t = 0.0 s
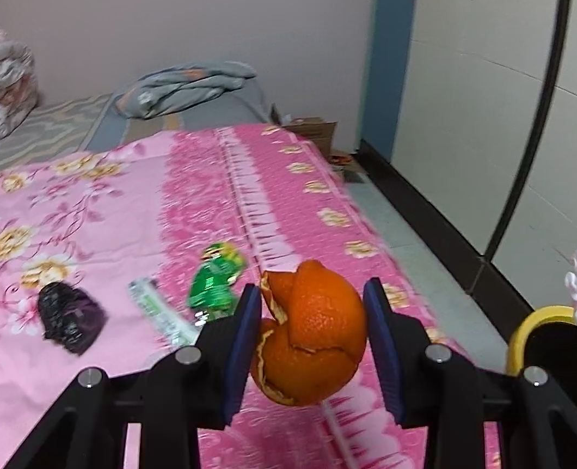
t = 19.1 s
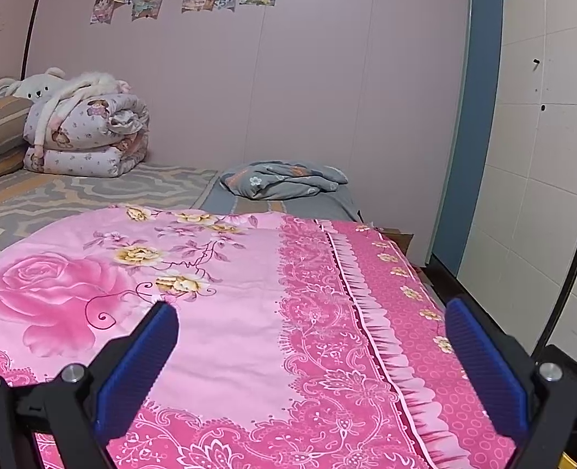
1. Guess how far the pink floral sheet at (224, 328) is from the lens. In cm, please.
47.4 cm
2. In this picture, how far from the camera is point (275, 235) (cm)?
85.5 cm
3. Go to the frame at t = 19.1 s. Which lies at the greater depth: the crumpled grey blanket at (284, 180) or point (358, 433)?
the crumpled grey blanket at (284, 180)
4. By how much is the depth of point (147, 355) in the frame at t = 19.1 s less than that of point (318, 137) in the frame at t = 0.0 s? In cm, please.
145.4 cm
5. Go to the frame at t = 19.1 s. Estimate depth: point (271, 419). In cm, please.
31.5 cm
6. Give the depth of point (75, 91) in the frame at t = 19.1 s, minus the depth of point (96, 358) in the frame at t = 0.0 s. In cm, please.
100.8 cm
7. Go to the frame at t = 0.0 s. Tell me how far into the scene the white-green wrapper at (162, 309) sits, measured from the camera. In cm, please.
32.5 cm
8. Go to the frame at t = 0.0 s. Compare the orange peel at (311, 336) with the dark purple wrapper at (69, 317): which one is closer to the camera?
the orange peel
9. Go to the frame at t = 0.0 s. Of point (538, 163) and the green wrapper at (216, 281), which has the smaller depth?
the green wrapper at (216, 281)
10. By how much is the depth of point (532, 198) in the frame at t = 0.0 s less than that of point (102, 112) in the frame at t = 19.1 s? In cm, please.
46.8 cm
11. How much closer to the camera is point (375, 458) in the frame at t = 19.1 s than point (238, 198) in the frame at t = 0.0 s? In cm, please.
28.5 cm
